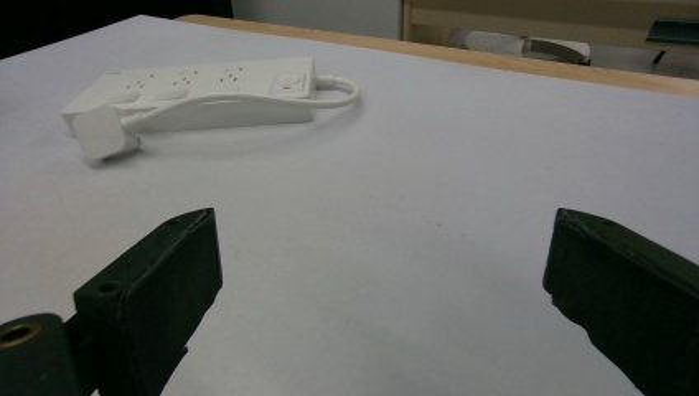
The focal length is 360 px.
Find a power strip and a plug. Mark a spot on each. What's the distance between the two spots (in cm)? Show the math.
Power strip: pixel (198, 94), depth ≈ 28.8 cm
Plug: pixel (103, 132), depth ≈ 26.8 cm
Offset across the image ≈ 7.3 cm
Depth offset = 28.8 − 26.8 = 2.0 cm
Total distance = √(offset across the image² + depth offset²) = √(7.3² + 2.0²) = 7.6 cm
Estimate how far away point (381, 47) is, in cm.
48.6
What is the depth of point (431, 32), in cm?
160.5
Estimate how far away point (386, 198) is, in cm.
23.0
